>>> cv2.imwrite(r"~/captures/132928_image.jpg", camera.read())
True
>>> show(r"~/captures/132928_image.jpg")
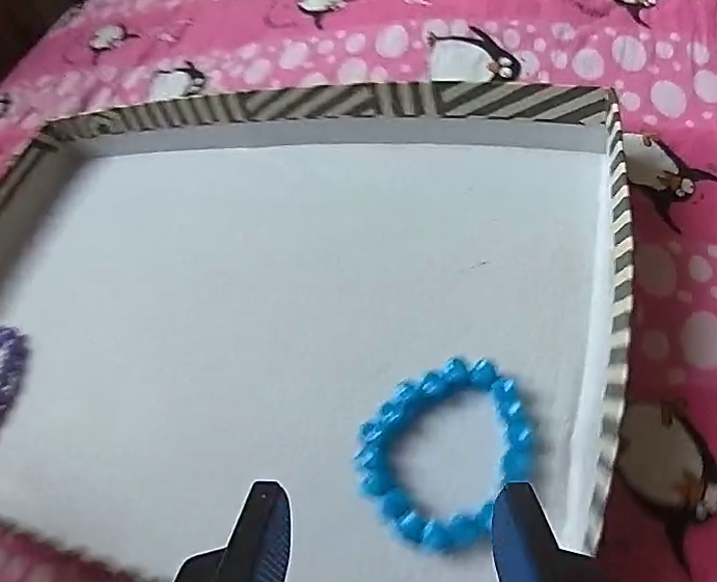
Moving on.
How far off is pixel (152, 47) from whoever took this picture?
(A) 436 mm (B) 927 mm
A

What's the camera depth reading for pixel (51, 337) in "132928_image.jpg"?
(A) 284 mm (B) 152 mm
A

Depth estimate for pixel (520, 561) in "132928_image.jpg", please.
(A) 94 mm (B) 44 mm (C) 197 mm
A

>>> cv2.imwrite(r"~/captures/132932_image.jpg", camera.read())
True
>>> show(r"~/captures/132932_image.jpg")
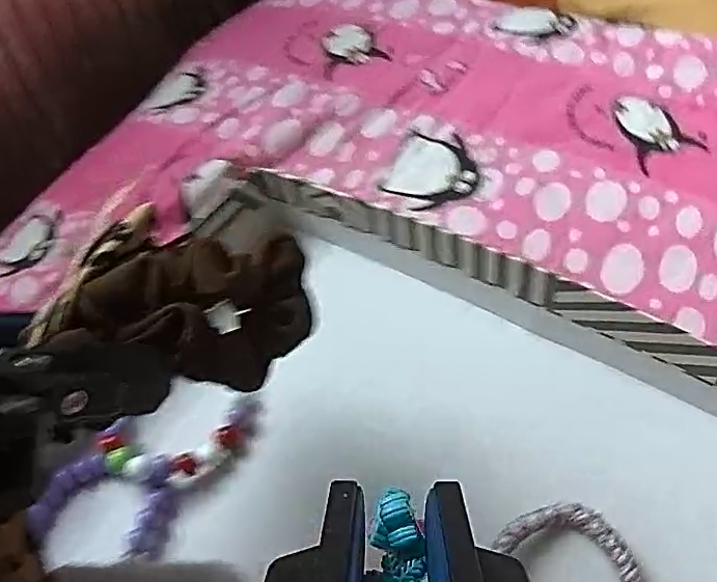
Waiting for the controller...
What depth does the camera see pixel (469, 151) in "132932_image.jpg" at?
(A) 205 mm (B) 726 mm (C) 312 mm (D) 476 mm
C

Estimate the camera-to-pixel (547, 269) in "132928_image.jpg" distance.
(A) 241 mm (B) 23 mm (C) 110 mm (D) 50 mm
A

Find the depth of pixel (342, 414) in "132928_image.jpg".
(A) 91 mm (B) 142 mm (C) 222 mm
C

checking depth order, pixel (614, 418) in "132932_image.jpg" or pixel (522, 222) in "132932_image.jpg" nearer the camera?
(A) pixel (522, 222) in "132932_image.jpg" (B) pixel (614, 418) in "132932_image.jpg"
B

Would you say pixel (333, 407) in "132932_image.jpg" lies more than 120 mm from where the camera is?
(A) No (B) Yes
B

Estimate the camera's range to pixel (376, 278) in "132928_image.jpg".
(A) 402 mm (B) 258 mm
B

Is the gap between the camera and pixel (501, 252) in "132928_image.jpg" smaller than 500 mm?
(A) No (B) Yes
B

